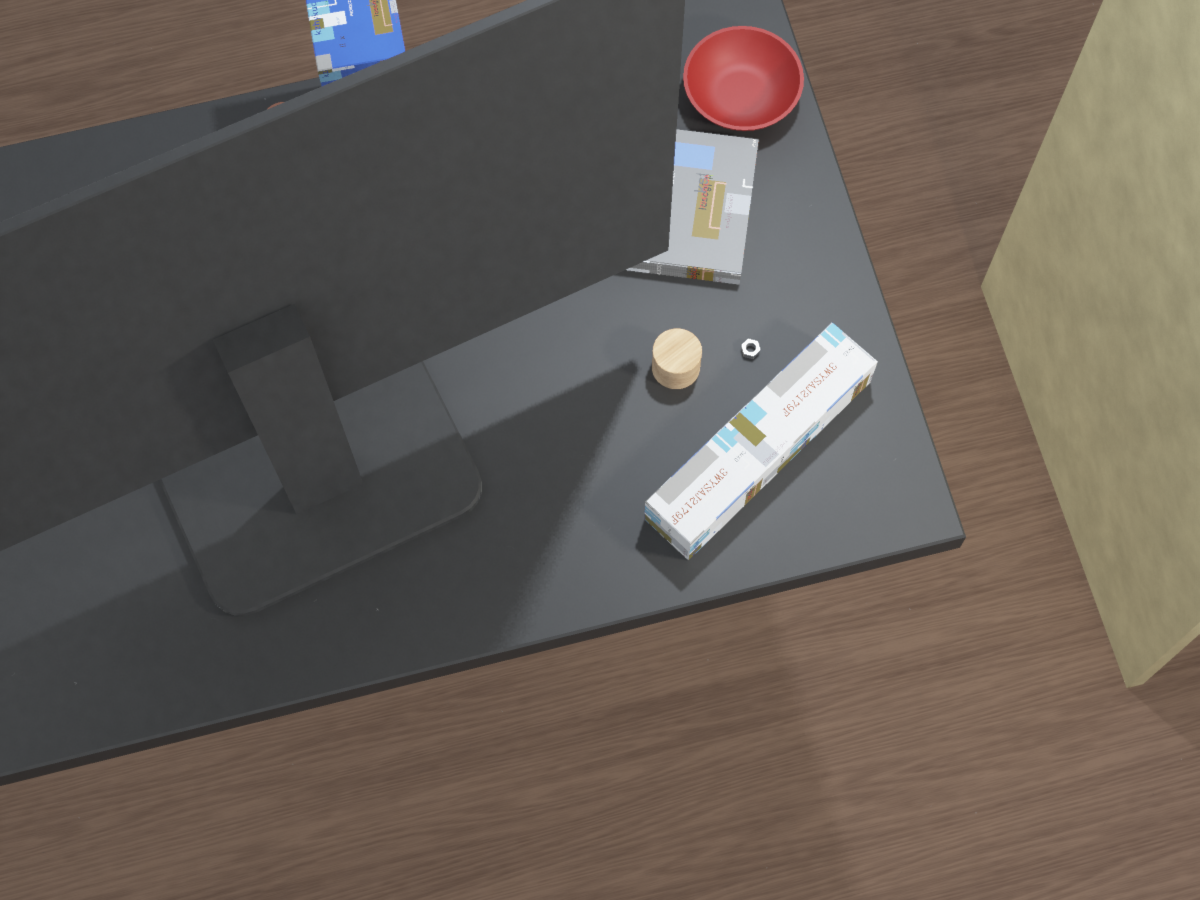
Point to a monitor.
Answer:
(345, 256)

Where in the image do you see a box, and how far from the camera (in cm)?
(759,441), 138.5 cm

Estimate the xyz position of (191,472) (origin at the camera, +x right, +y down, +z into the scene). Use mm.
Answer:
(-310, 17, 1411)

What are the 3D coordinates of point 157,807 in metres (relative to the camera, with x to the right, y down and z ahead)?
(-0.507, 0.409, 2.130)

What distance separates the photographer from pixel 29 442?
1164mm

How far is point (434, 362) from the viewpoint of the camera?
1454mm

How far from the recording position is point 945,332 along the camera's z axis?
7.670 ft

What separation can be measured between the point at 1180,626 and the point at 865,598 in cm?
39.0

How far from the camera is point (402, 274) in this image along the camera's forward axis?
3.936 feet

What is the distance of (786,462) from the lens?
141.6 centimetres

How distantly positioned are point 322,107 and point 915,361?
56.73 inches

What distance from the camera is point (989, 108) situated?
96.56 inches

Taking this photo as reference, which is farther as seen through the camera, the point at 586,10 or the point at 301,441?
the point at 301,441

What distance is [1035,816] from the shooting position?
2.12m

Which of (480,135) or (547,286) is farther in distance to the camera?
(547,286)

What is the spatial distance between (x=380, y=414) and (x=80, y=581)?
0.840 feet

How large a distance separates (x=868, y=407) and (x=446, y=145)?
48.5 centimetres

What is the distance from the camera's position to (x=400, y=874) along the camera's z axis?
2102 mm

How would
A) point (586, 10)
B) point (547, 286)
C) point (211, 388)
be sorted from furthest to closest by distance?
point (547, 286) > point (211, 388) > point (586, 10)
